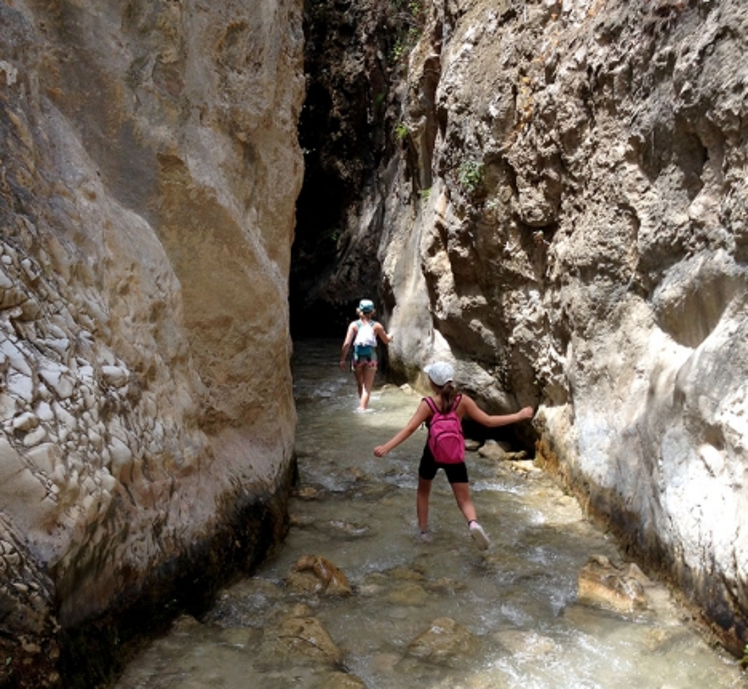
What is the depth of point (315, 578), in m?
4.33
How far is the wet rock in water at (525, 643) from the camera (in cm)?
373.3
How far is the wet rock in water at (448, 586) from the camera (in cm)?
444.1
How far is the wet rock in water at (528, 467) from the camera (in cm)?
694.9
